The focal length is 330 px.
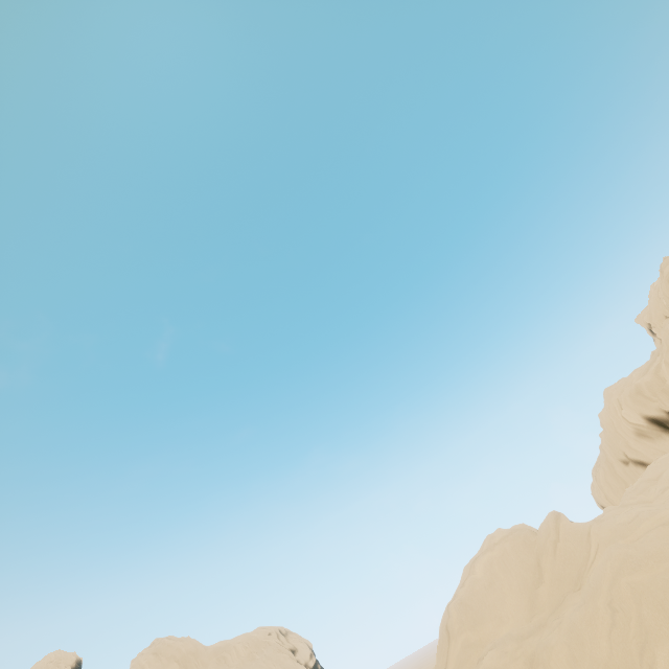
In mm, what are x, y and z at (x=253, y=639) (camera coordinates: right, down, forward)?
(-14955, 56250, 61750)

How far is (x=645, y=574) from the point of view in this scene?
36.2 feet

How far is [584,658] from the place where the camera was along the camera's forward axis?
11617 mm

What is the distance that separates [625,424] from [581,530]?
1575 centimetres

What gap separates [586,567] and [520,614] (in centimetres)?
415

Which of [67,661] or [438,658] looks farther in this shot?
[67,661]

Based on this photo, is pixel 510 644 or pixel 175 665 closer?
pixel 510 644

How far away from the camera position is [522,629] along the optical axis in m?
14.8

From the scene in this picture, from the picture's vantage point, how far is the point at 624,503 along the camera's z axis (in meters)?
19.1

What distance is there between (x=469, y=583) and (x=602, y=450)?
2038 centimetres

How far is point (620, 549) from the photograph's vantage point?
39.3ft

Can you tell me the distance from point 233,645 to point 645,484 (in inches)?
2869

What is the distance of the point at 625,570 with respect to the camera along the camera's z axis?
11469 millimetres

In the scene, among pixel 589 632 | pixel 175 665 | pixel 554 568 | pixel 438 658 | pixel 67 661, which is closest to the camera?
pixel 589 632

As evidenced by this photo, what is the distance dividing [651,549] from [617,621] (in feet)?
8.76

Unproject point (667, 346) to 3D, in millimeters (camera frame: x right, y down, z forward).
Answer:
(24494, 884, 24609)

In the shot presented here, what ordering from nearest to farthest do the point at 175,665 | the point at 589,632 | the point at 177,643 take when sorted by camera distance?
the point at 589,632 < the point at 175,665 < the point at 177,643

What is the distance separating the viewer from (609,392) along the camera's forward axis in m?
29.2

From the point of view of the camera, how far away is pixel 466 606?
17.5 m

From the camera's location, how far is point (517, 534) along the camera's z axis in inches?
702

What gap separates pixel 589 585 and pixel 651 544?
2.69m

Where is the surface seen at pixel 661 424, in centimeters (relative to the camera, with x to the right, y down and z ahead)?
(2393, 662, 2450)

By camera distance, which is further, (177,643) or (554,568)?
(177,643)
